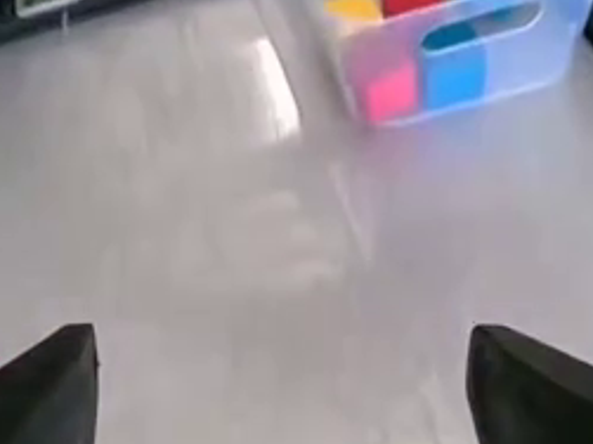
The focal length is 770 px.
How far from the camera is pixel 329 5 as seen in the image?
1.438 feet

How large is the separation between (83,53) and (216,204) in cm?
17.6

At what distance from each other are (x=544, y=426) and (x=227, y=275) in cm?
29.8

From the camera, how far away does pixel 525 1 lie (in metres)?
0.377

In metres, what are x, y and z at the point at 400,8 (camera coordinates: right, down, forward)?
(0.055, -0.117, 0.432)

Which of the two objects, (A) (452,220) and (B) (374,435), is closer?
(B) (374,435)

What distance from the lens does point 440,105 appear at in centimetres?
42.1

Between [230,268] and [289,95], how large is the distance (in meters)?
0.123

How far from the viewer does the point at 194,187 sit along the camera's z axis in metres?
0.418

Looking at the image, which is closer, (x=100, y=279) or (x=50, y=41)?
(x=100, y=279)

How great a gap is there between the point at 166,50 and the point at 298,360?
244 millimetres

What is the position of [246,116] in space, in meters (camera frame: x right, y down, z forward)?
(-0.031, -0.061, 0.446)

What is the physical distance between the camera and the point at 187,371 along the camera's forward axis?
0.351 metres

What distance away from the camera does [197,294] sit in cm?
37.6

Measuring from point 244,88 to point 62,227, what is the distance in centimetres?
13.7

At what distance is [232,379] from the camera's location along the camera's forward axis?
1.133ft

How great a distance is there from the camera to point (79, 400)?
0.088m

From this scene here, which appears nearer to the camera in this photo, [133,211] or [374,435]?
[374,435]

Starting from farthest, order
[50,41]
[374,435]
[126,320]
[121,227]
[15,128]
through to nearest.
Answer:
1. [50,41]
2. [15,128]
3. [121,227]
4. [126,320]
5. [374,435]

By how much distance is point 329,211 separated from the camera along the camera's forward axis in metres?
0.397

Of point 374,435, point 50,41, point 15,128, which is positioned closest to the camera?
point 374,435

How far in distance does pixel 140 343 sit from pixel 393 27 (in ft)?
0.635

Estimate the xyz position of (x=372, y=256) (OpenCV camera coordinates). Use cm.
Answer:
(3.5, 1.7, 37.6)
